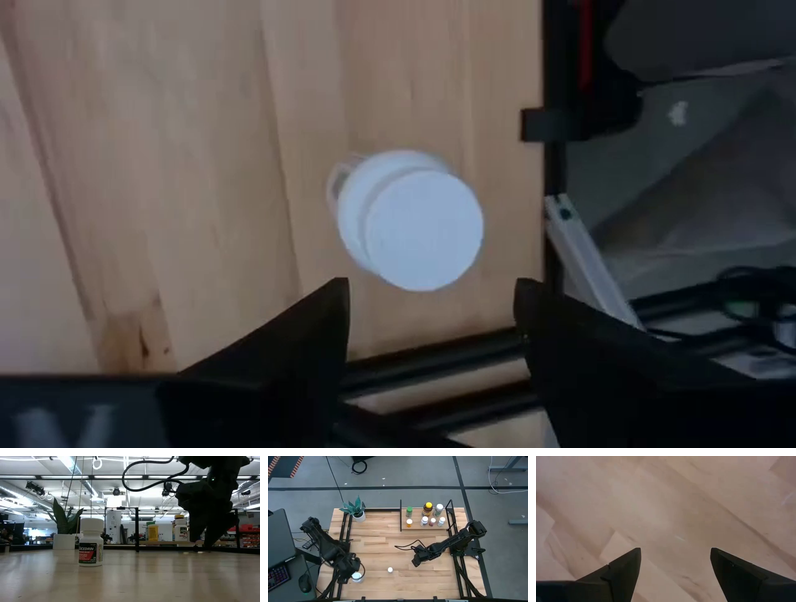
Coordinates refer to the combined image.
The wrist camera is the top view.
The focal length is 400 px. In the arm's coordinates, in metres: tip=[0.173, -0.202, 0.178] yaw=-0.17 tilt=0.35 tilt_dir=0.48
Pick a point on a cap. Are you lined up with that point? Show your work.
Cap: at (417, 231)
Going straight down, the gripper lands at: (387, 256)
Error right in the image ≈ 0.012 m
Error up in the image ≈ 0.010 m
Image right, in the arm's axes = (cos(yaw), sin(yaw)) = (cos(-0.17), sin(-0.17)) = (0.986, -0.169)
Image up, in the arm's axes = (-sin(yaw), cos(yaw)) = (0.169, 0.986)
Move = error right · image right + error up · image up = 0.012 · (0.986, -0.169) + 0.010 · (0.169, 0.986) = (0.014, 0.008) m
Goal = tip + move = (0.173, -0.202) + (0.014, 0.008) = (0.187, -0.194) m
Length of the move = √(0.014² + 0.008²) = 0.016 m
Lined up (within 0.02 m)? 0.016 < 0.02, so yes
